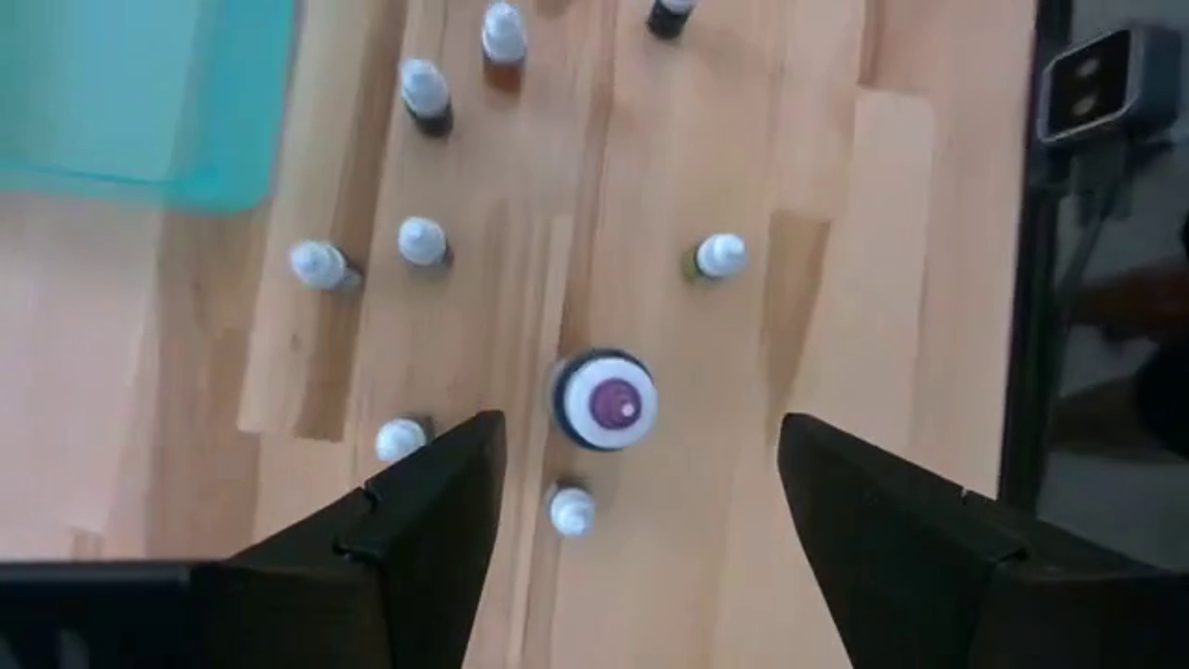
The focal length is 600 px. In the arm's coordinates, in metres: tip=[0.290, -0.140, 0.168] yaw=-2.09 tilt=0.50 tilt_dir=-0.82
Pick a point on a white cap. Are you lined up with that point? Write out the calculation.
White cap: pixel (418, 235)
Spot straight below the gripper: (601, 435)
Error right in the picture ≈ -0.060 m
Error up in the picture ≈ 0.073 m
Picture right, in the arm's axes = (cos(yaw), sin(yaw)) = (cos(-2.09), sin(-2.09)) = (-0.496, -0.868)
Picture up, in the arm's axes = (-sin(yaw), cos(yaw)) = (0.868, -0.496)
Move = error right · picture right + error up · picture up = -0.060 · (-0.496, -0.868) + 0.073 · (0.868, -0.496) = (0.093, 0.016) m
Goal = tip + move = (0.290, -0.140) + (0.093, 0.016) = (0.383, -0.124) m
Length of the move = √(0.093² + 0.016²) = 0.094 m
Lined up (within 0.02 m)? 0.094 ≥ 0.02, so no
